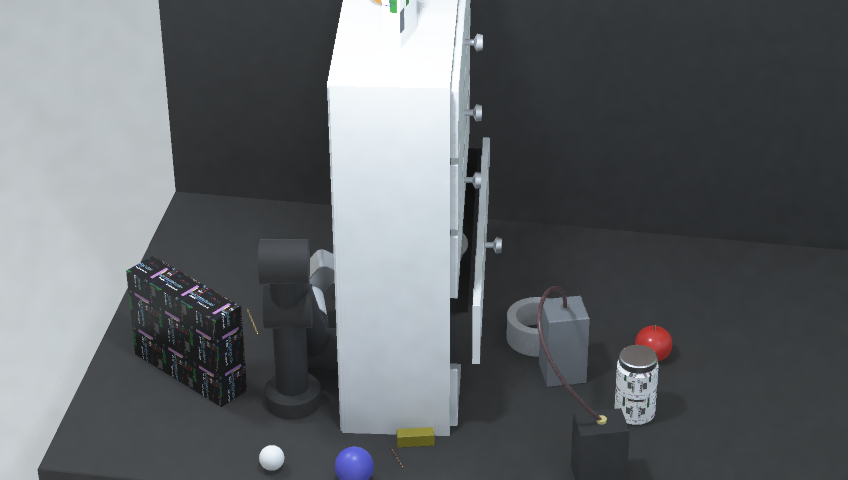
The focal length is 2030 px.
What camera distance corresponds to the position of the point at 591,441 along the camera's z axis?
3120mm

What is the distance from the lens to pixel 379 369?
10.547 ft

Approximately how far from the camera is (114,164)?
513.4cm

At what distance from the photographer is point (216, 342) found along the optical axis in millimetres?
3273

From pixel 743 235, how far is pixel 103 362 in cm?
120.4

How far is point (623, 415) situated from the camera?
3150 mm

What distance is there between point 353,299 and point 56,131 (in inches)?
91.38

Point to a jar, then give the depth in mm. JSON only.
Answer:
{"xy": [637, 384], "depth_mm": 3249}

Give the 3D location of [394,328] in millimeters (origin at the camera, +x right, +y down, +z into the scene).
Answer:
(-46, 138, 3168)

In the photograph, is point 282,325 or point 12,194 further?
point 12,194

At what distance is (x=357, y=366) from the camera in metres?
3.214

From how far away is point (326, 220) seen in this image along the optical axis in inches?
149.87

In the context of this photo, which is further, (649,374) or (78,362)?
(78,362)

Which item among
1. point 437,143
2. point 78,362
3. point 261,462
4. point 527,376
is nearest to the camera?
point 437,143

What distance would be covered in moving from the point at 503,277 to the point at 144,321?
664 millimetres

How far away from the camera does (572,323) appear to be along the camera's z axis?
331.8cm

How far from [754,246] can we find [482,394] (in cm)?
66.7

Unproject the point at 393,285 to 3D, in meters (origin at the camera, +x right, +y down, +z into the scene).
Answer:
(-0.047, 0.070, 3.121)
